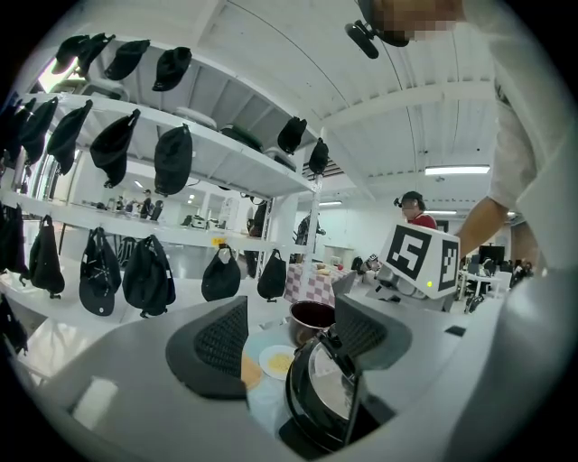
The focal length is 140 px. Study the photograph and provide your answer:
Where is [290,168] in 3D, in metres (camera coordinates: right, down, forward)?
(-0.002, -0.470, 0.993)

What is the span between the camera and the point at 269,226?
1339 millimetres

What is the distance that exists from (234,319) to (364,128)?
255.4 cm

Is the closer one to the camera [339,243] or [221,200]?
[339,243]

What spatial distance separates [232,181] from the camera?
3.330 feet

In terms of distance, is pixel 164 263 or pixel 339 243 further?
pixel 339 243

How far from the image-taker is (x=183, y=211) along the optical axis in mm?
4278

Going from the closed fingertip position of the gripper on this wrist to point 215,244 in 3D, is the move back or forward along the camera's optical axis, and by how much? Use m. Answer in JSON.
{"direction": "forward", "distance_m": 0.383}

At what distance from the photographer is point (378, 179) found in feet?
9.348

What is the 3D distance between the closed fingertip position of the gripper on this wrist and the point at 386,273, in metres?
0.123

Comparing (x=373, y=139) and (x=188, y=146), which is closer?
(x=188, y=146)

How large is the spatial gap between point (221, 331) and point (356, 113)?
220.3 cm

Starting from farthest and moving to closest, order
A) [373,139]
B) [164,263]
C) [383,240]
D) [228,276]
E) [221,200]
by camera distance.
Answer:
1. [221,200]
2. [383,240]
3. [373,139]
4. [228,276]
5. [164,263]

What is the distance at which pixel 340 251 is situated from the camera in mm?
4066

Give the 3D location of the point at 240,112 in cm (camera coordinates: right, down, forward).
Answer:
(-34.8, -82.0, 74.7)

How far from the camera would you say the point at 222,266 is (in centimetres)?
48.9

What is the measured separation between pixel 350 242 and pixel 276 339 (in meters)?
4.174

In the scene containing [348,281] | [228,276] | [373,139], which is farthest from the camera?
[373,139]

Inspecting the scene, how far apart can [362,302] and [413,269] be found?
0.331ft

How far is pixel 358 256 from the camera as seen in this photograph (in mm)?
3899

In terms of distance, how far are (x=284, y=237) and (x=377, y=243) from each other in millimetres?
3489

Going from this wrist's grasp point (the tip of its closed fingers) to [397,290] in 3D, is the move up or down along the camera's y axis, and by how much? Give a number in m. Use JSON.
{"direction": "down", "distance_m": 0.025}

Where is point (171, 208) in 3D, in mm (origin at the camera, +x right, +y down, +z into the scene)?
(-4271, -737, 3939)

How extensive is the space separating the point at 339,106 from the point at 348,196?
3.251 metres

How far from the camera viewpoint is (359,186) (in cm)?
311.9

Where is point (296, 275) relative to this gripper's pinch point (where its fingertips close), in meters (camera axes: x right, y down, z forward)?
(0.054, 0.424, 1.252)

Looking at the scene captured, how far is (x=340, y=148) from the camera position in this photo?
85.83 inches
